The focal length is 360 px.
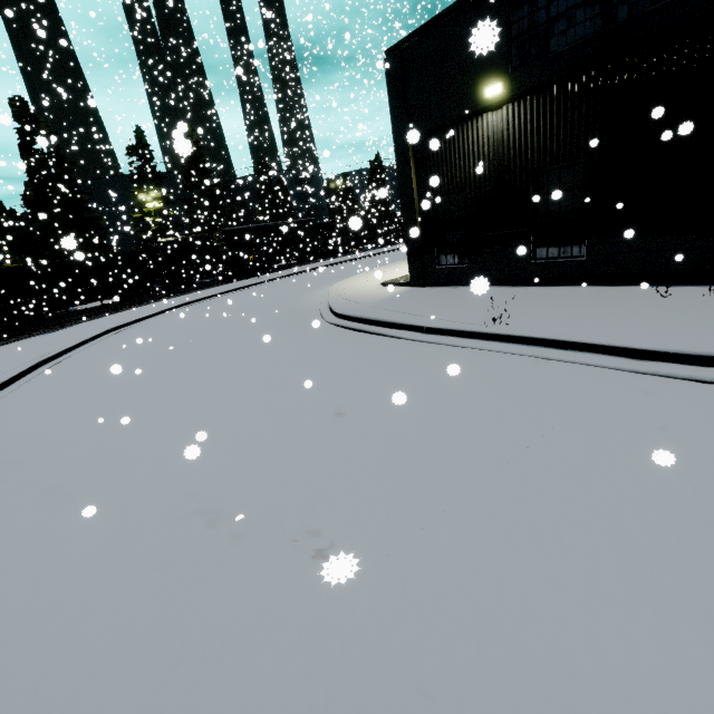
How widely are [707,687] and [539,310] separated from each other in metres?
7.43

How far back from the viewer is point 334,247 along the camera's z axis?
4372cm

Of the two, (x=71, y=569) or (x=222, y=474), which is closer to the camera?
(x=71, y=569)

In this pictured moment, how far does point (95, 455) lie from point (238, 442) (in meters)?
2.50

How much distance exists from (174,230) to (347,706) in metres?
45.9

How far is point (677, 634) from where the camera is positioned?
222cm

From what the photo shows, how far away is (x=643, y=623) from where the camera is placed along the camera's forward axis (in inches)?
91.2

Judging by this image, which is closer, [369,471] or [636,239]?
[369,471]

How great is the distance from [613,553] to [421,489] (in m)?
1.67

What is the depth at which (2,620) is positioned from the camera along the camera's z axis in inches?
124

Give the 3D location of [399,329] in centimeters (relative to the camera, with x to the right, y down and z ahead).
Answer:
(114, -73, 952)

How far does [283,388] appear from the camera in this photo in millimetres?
7188

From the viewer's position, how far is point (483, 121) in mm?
10484

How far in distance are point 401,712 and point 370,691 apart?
0.21 meters

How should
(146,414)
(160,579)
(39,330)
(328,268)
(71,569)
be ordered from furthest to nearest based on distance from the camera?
(328,268) > (39,330) > (146,414) > (71,569) > (160,579)

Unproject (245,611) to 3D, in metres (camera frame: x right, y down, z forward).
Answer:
(-0.88, 2.03, 2.84)

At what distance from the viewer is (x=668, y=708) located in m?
1.92

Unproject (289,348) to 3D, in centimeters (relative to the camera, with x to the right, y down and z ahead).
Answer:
(-187, -23, 989)

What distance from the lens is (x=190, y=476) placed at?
188 inches

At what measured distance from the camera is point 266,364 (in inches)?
351

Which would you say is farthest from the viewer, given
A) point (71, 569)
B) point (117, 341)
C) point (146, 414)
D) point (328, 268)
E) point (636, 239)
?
point (328, 268)

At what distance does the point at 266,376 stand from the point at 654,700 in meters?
7.26

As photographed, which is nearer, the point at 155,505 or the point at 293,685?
the point at 293,685
